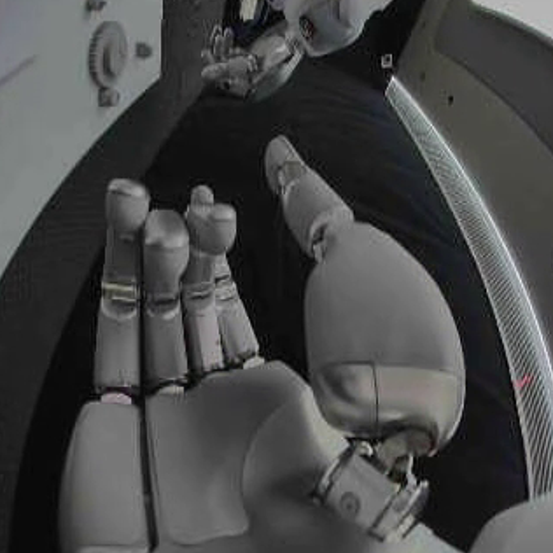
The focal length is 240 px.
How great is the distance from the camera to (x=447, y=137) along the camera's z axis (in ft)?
5.34

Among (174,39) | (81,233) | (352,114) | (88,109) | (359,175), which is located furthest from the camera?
(352,114)

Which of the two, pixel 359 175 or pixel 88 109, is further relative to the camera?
pixel 359 175

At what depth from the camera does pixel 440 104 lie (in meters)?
1.68

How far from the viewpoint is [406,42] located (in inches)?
82.14

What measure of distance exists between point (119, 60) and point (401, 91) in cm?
313.7

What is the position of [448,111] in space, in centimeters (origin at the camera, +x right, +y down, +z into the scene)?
(159.1, -111.9, 156.6)

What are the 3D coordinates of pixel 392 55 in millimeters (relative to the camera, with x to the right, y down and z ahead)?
(1535, -2176, 2211)

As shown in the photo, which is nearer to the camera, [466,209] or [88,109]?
[88,109]

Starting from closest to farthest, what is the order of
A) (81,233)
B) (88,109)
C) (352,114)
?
(88,109)
(81,233)
(352,114)

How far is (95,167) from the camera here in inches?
9.09

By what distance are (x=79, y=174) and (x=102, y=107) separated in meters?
0.07

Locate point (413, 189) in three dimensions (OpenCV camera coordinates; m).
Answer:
(1.058, -0.494, 1.568)

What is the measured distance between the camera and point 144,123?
0.33m

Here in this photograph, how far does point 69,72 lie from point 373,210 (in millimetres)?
1365

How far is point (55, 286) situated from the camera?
0.20m

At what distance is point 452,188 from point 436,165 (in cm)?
30.3

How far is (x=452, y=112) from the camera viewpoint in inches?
60.10

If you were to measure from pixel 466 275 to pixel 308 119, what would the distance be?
4.619 feet

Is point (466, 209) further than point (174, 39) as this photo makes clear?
Yes

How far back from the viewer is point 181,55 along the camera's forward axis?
372mm

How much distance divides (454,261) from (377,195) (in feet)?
2.17

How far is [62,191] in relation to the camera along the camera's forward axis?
0.590ft
